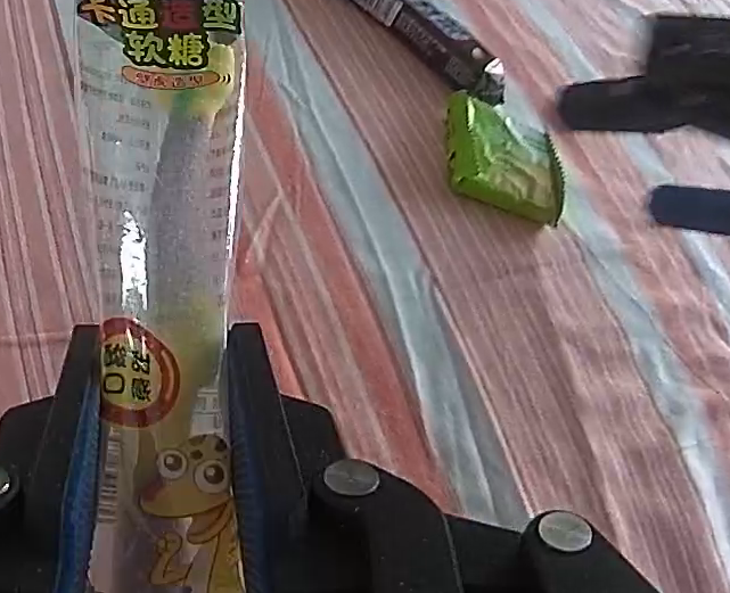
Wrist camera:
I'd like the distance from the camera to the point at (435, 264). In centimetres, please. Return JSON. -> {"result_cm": 26.2}
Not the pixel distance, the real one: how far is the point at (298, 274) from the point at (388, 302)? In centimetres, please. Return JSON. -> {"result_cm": 3.3}
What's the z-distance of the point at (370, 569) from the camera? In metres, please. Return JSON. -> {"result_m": 0.072}
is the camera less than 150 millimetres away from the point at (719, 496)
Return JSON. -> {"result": false}
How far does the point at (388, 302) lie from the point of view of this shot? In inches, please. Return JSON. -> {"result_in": 9.6}
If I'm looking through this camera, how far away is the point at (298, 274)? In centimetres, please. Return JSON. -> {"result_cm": 23.4}
